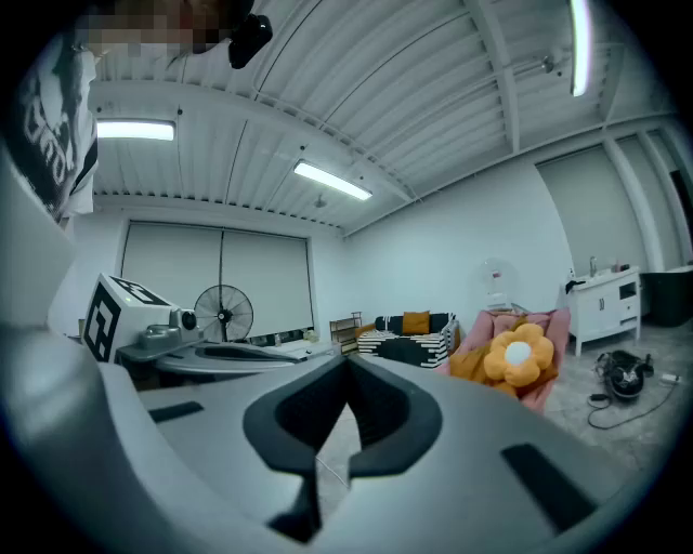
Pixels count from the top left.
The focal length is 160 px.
The z-distance from the camera to point (318, 279) is 11.0 feet.
The actual distance between point (222, 280) and point (256, 281) is close to 1.9 feet.
The straight-line distance between point (244, 282) and point (443, 213) is 11.7 feet.
The distance between the lens and point (256, 281) is 8.7 feet.
Measured point to point, point (282, 188) and point (318, 279) are 6.1 feet apart.
The camera is separated from point (244, 282) by 8.2 feet.
